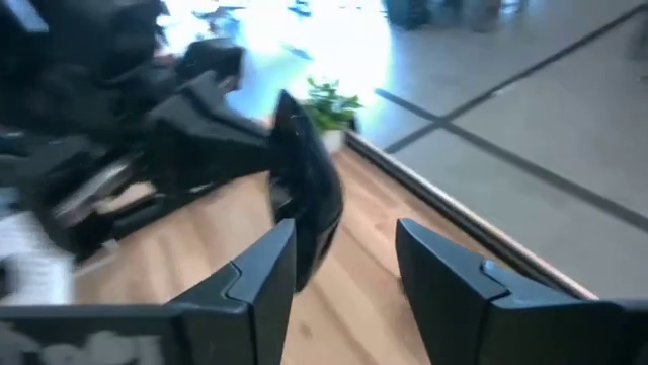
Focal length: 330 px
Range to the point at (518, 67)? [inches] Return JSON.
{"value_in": 97.6}

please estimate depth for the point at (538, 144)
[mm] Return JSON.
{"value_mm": 1859}

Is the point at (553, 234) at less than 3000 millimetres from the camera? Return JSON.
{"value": true}

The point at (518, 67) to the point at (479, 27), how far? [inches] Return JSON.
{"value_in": 31.4}

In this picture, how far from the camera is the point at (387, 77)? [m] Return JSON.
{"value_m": 2.726}

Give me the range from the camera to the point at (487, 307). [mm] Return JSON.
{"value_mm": 60}

